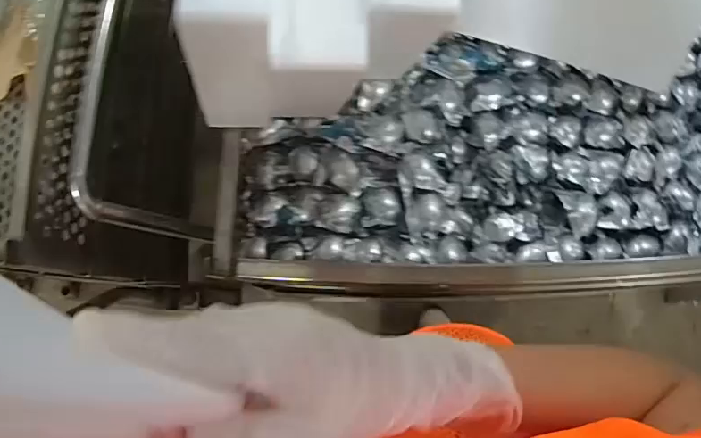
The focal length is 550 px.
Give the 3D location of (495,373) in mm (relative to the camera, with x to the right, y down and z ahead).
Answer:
(78, 85, 285)

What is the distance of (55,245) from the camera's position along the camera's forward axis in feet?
1.803

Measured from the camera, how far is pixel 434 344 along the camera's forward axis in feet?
0.947

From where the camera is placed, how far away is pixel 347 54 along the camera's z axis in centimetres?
44.9

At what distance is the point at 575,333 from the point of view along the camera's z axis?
1.363m

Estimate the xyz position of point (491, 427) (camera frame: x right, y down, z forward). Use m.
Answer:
(0.081, 0.123, 0.296)

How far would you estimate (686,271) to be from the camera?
1.990 feet

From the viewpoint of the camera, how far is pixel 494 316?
4.657ft

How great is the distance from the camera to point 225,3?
1.299 ft

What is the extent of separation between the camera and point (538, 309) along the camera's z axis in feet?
4.440

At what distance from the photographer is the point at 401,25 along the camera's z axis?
46.6 cm

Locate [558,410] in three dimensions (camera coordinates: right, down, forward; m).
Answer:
(0.131, 0.125, 0.318)
